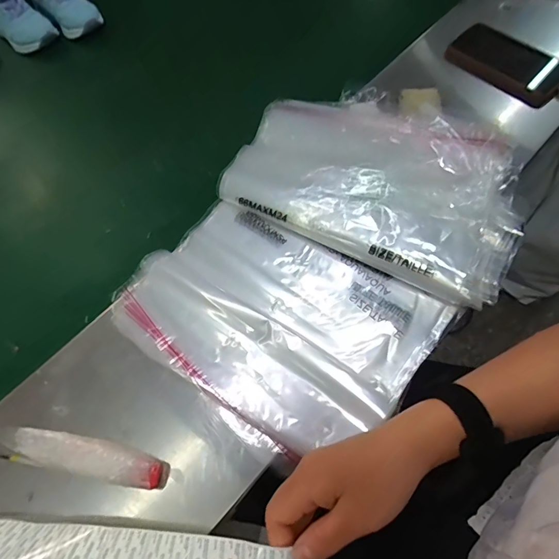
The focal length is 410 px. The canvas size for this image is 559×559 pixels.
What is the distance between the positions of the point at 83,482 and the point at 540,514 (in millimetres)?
359

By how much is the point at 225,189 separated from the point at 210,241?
6.3cm

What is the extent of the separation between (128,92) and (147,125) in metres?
0.065

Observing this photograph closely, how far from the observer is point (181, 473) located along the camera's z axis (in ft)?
1.242

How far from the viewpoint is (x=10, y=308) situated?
810 millimetres

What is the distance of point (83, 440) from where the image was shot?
1.261 feet

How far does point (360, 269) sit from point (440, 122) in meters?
0.207

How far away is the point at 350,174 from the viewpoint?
0.446m

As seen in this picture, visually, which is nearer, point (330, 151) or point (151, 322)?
point (151, 322)

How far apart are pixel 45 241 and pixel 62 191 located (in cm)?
10.6

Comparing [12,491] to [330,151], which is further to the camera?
[330,151]

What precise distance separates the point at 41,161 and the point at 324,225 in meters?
0.631

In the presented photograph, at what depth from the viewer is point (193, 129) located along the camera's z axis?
743 mm

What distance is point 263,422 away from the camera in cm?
38.6

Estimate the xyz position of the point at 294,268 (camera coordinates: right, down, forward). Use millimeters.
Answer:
(16, -12, 450)

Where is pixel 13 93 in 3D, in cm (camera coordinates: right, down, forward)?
(-47.3, -33.1, 73.3)

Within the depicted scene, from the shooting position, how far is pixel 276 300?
439 mm

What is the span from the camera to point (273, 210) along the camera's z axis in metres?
0.458

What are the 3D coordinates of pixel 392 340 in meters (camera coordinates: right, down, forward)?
(0.112, 0.060, 0.408)

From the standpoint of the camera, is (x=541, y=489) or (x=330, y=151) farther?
(x=330, y=151)

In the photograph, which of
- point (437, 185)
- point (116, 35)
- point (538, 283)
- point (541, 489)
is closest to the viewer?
point (541, 489)

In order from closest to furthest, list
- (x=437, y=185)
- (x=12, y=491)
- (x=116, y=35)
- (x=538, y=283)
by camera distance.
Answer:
(x=12, y=491) < (x=437, y=185) < (x=116, y=35) < (x=538, y=283)

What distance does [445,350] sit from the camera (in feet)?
3.578
